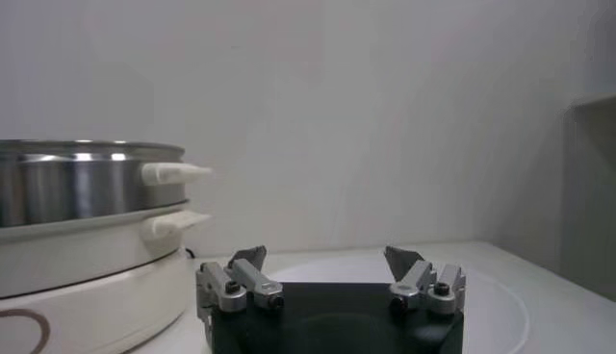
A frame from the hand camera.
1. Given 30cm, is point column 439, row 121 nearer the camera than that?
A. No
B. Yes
A. No
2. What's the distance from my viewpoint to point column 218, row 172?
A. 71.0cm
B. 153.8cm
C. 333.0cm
A. 71.0cm
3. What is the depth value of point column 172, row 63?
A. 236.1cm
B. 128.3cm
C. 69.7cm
C. 69.7cm
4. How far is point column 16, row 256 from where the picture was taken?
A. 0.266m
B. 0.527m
A. 0.266m
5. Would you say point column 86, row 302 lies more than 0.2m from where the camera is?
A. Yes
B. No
A. Yes
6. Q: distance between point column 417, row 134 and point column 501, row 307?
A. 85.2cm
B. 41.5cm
B. 41.5cm
